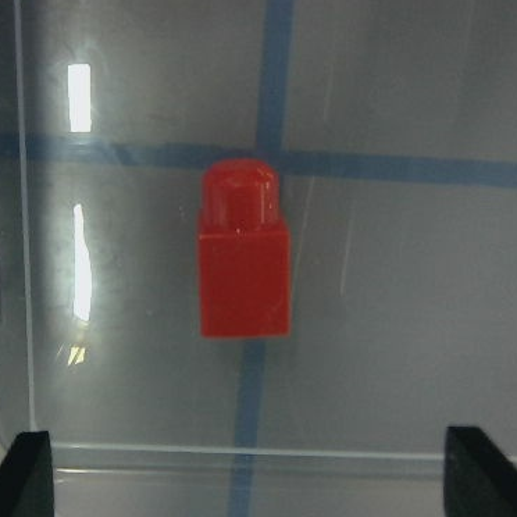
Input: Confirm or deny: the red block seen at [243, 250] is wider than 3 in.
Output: nope
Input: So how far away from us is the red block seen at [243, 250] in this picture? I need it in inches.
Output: 8.7 in or so.
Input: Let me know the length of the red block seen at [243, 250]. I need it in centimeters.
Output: Around 6.4 cm long.
